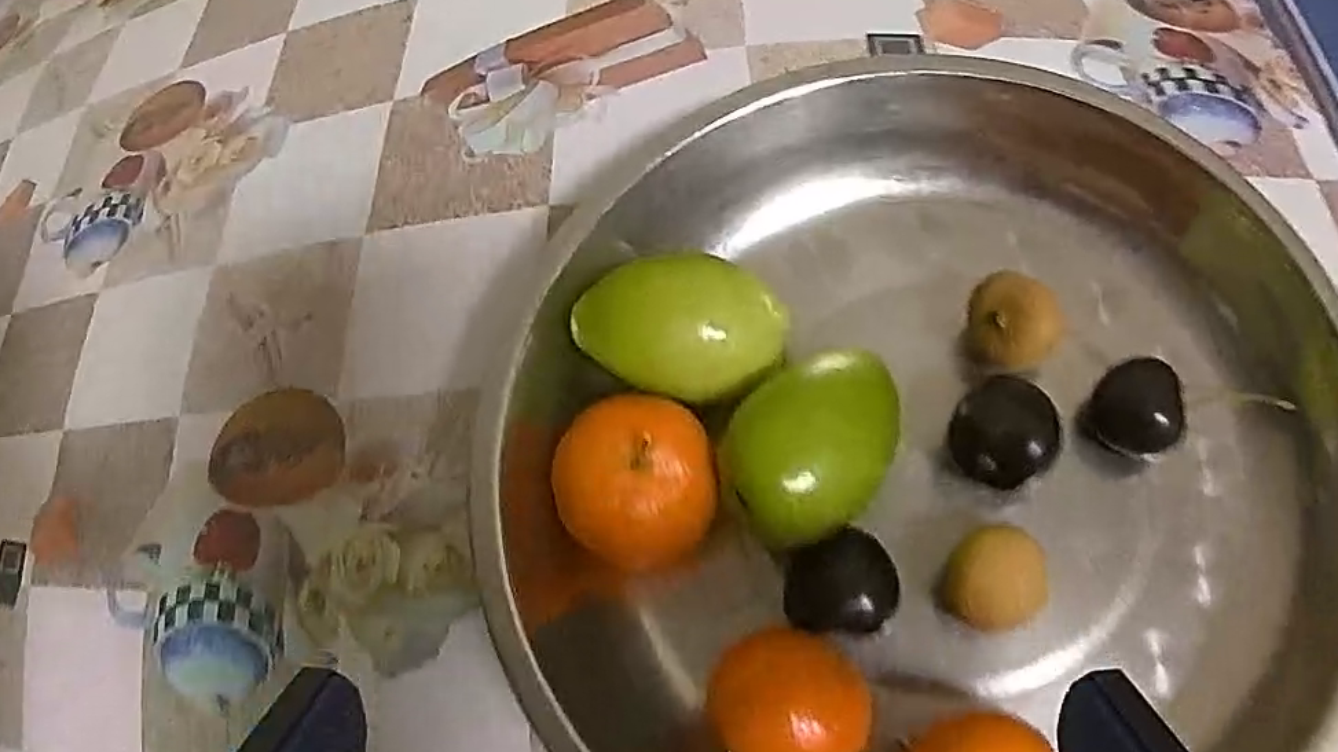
[request] Determine the bigger item in real life: the green fruit near [805, 451] or the small yellow-brown round fruit near [996, 569]. Return JSON.
[reply] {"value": "green fruit"}
[request] To get the green fruit near [805, 451] over to the steel bowl near [1232, 569], would it have to go right or left in the image? Return JSON.
[reply] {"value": "right"}
[request] Is the small yellow-brown round fruit near [996, 569] positioned on the right or on the left of the steel bowl near [1232, 569], as seen in the image? Return JSON.
[reply] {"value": "left"}
[request] Tell me whether the green fruit near [805, 451] needs to go down or up in the image to reach the small yellow-brown round fruit near [996, 569]. Return JSON.
[reply] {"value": "down"}
[request] Down or up in the picture: which way must the green fruit near [805, 451] go to end up at the steel bowl near [1232, 569]? Return JSON.
[reply] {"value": "down"}
